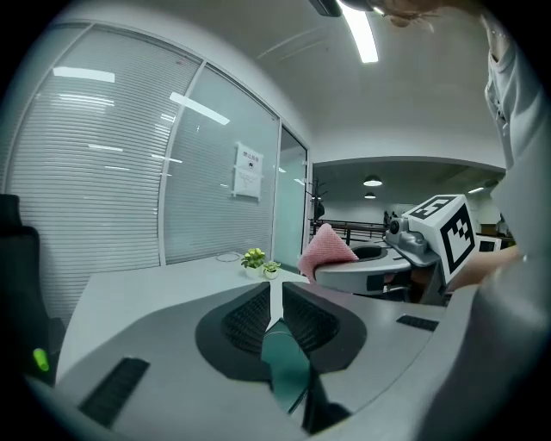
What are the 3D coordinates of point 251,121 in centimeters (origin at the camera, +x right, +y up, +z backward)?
(-21.2, 93.8, -105.5)

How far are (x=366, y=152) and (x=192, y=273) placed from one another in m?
2.604

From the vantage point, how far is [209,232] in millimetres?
875

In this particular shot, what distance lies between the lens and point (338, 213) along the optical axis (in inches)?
141.98

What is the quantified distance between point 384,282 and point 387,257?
1.21 inches

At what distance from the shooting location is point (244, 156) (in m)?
1.044

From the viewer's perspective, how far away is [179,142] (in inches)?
24.63

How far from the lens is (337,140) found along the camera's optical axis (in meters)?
1.949

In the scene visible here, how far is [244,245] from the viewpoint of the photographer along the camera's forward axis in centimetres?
114.4

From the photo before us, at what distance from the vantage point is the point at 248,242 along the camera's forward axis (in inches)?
46.55

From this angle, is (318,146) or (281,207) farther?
(318,146)

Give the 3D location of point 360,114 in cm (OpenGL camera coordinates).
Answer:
(150.5, 184.4, -164.8)

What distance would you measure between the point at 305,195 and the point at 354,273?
2.175m

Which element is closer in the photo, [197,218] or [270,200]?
[197,218]

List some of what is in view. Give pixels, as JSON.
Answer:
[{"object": "box", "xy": [288, 366]}]

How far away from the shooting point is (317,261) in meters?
0.145

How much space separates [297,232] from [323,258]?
2032 millimetres

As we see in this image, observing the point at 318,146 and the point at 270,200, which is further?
the point at 318,146
